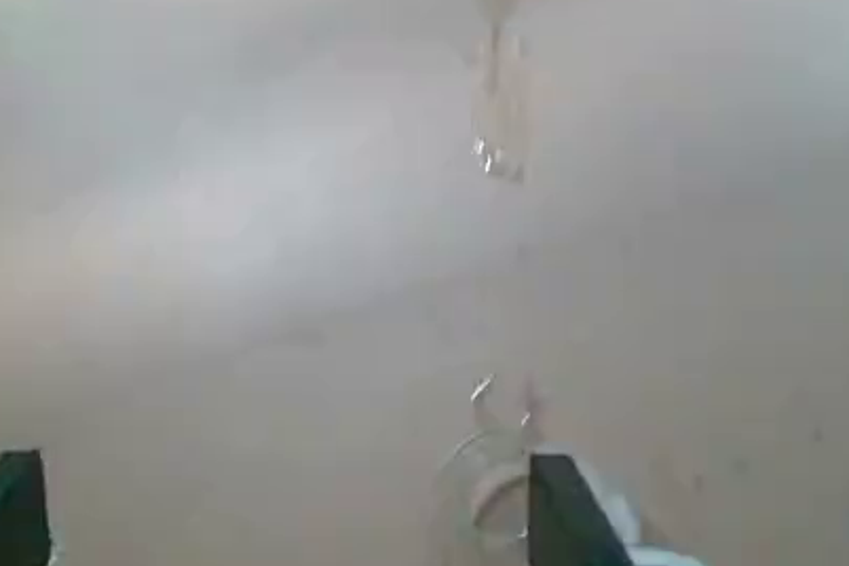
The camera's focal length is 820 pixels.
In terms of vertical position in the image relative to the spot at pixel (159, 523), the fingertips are further up.
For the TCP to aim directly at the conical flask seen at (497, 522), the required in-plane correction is 0.082 m right and 0.134 m down.
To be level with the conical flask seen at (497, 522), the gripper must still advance 0.212 m.
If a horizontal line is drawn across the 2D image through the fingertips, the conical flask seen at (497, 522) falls below it.
